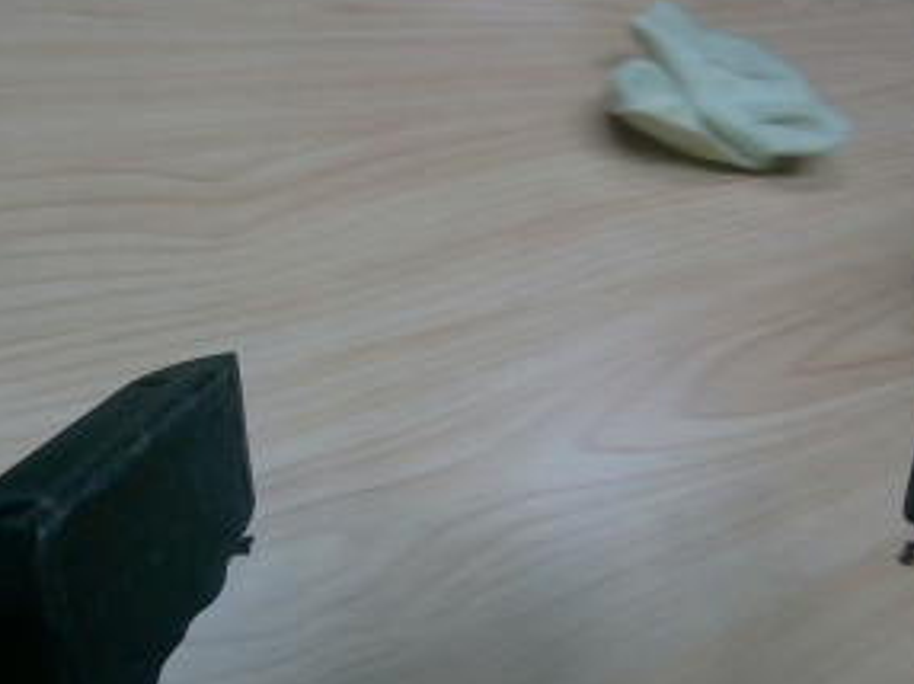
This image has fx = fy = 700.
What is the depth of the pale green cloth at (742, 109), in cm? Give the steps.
Physical span ≈ 7.6 cm
Edge pixels: (640, 60), (827, 150)
Apparent span = √((827 − 640)² + (150 − 60)²) = 208 px
Distance = focal length × physical span / apparent span = 700 × 7.6 / 208 = 25.6 cm
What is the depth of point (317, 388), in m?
0.153
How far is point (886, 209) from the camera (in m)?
0.254
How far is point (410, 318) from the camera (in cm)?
17.3
